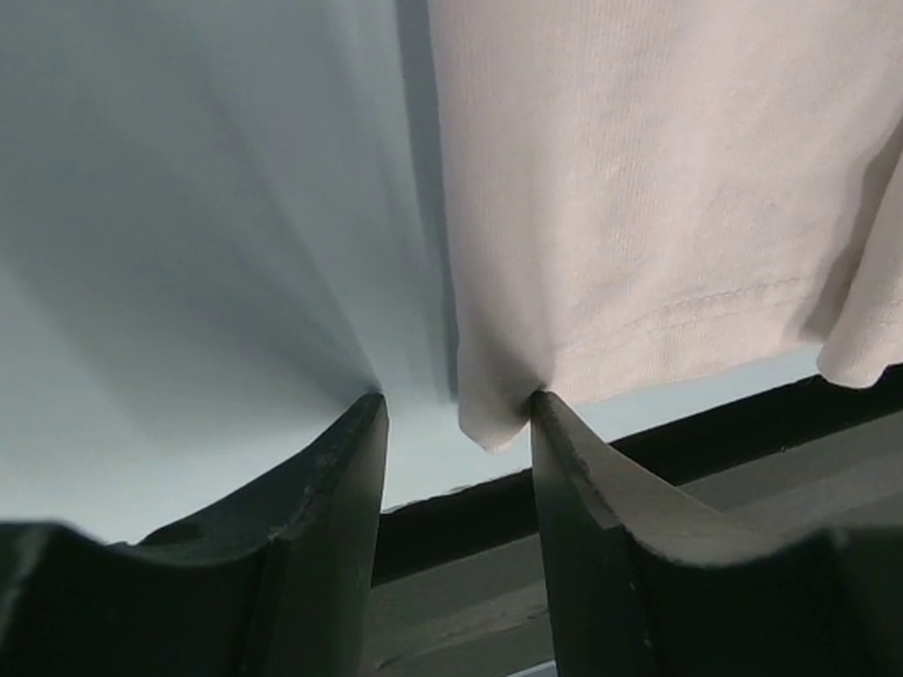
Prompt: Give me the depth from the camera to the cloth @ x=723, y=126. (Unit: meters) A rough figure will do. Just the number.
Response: 0.12

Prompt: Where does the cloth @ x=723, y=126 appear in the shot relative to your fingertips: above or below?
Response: above

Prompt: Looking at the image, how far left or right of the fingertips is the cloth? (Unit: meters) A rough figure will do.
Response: 0.05 to the right

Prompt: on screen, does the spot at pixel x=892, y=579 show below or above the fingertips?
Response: below

